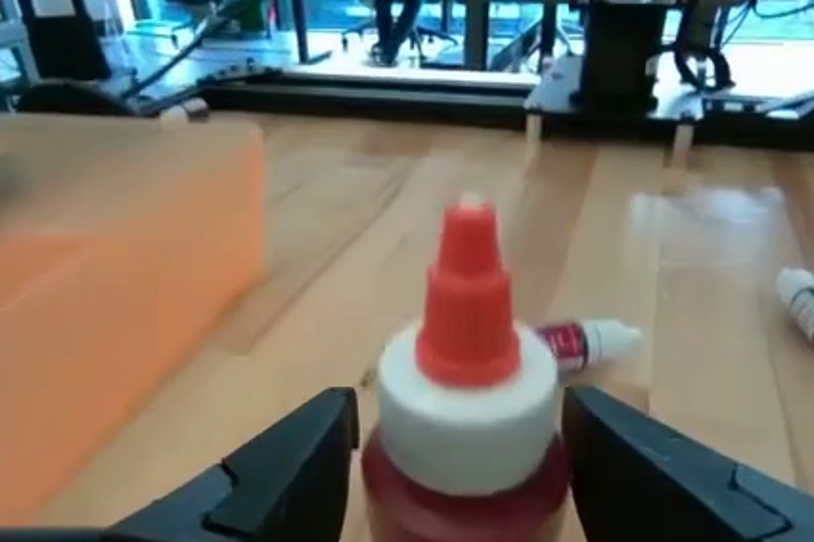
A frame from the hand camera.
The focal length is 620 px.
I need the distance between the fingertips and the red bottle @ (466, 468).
2.5 centimetres
